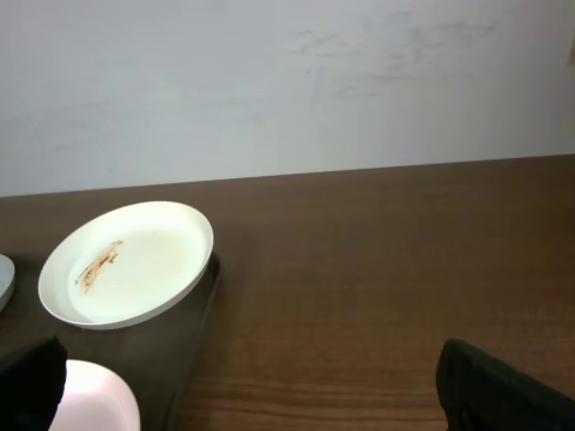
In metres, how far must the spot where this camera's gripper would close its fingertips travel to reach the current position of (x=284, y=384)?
0.216

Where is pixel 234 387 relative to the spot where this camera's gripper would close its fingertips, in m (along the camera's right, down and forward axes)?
(-0.031, 0.095, 0.195)

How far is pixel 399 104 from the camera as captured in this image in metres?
0.575

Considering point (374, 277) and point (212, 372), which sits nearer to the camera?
point (212, 372)

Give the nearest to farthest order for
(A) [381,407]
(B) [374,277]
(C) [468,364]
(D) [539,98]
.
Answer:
1. (C) [468,364]
2. (A) [381,407]
3. (B) [374,277]
4. (D) [539,98]

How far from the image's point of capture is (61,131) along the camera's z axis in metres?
0.612

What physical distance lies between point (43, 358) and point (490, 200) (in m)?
0.526

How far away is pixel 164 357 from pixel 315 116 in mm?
406

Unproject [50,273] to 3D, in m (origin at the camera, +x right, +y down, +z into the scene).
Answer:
(-0.255, 0.063, 0.395)

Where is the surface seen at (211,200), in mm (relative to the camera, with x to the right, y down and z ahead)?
(-115, -23, 578)

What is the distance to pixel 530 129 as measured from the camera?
1.919 ft

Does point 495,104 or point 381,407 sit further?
point 495,104

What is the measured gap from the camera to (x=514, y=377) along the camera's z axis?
75mm

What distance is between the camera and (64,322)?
0.364m

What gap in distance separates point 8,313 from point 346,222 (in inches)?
15.54

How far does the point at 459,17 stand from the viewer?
1.704 feet

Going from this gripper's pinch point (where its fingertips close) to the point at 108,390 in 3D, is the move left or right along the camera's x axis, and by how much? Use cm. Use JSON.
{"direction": "left", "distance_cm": 12.1}

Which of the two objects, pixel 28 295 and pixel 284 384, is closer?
pixel 284 384

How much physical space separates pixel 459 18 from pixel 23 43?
0.621m

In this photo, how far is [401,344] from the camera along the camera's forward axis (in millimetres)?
316

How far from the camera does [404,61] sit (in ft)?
1.792

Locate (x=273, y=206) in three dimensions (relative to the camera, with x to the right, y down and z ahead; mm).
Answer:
(-20, -13, 545)

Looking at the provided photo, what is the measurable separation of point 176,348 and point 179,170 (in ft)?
1.230

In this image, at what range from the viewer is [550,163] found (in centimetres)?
58.5

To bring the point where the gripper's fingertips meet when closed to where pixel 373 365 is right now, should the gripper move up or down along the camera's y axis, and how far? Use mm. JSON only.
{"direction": "down", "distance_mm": 79}

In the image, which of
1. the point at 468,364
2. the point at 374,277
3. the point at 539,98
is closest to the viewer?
the point at 468,364

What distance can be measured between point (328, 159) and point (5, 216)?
53.9 centimetres
